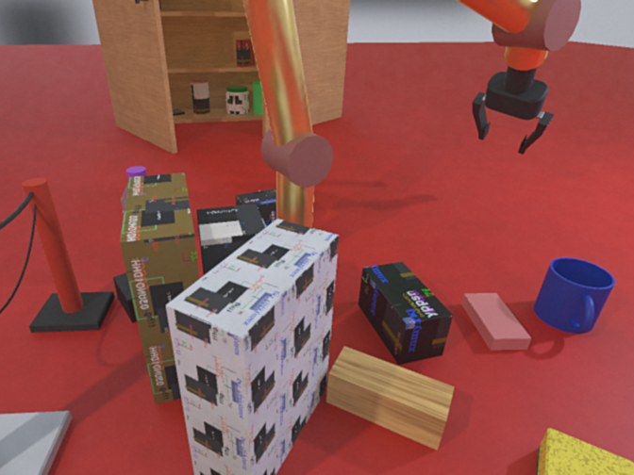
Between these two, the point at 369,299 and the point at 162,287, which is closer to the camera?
the point at 162,287

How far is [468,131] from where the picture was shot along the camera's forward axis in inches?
60.97

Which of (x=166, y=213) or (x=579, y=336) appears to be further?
(x=579, y=336)

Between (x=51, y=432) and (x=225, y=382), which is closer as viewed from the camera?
(x=225, y=382)

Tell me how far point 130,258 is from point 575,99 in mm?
2362

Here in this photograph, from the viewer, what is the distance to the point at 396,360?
54.4 centimetres

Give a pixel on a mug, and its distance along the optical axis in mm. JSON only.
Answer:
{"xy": [571, 298], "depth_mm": 596}

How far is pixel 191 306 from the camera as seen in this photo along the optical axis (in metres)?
0.292

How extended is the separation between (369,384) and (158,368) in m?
0.230

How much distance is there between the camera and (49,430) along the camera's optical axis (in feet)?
1.349

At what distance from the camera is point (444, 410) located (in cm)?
43.1

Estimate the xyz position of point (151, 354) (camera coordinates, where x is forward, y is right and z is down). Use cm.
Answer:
(42.8, -17.6, 12.5)

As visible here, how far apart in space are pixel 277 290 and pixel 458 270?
50.9 cm

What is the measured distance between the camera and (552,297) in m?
0.616

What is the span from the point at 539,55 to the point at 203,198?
27.57 inches

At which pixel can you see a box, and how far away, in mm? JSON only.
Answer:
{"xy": [255, 349], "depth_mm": 290}

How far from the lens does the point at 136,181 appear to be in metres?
0.477

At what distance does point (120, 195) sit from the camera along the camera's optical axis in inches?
37.40

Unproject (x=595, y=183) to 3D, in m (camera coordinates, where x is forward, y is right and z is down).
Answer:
(1.139, 0.719, -0.141)
